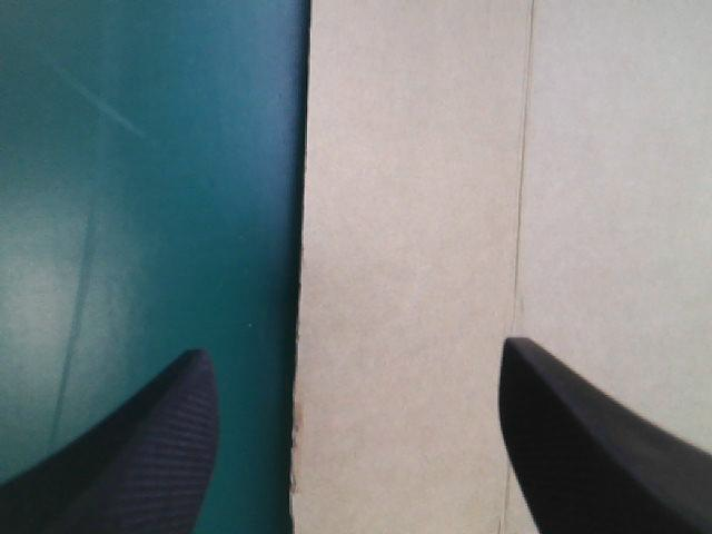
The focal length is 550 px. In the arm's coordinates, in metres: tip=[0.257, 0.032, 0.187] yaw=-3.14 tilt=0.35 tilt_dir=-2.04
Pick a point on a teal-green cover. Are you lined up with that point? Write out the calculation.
Teal-green cover: at (146, 167)
Where the gripper would land: (310, 301)
Offset right in the image ~ -0.065 m
Offset up in the image ~ 0.059 m
Image right, in the arm's axes = (cos(yaw), sin(yaw)) = (cos(-3.14), sin(-3.14)) = (-1.000, -0.002)
Image up, in the arm's axes = (-sin(yaw), cos(yaw)) = (0.002, -1.000)
Move = offset right * image right + offset up * image up = -0.065 * (-1.000, -0.002) + 0.059 * (0.002, -1.000) = (0.065, -0.059) m
Target = tip + move = (0.257, 0.032) + (0.065, -0.059) = (0.322, -0.027) m
Length of the move = sqrt(0.065**2 + (-0.059)**2) = 0.088 m
Lined up (within 0.02 m)? 0.088 >= 0.02, so no
